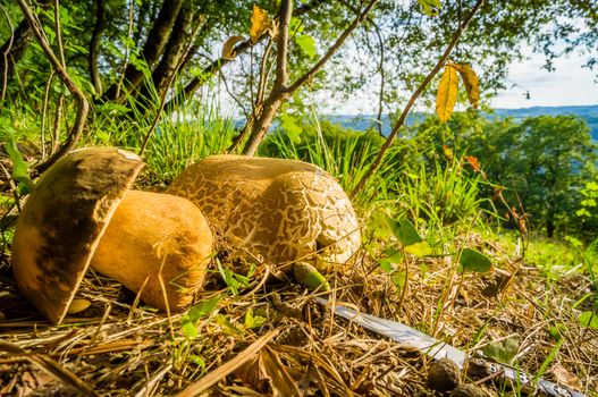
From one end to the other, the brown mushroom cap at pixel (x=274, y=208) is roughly 5.7 inches.
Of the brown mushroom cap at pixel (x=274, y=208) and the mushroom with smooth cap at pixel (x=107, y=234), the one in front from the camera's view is the mushroom with smooth cap.
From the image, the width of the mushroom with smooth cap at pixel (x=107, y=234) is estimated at 4.2 inches.
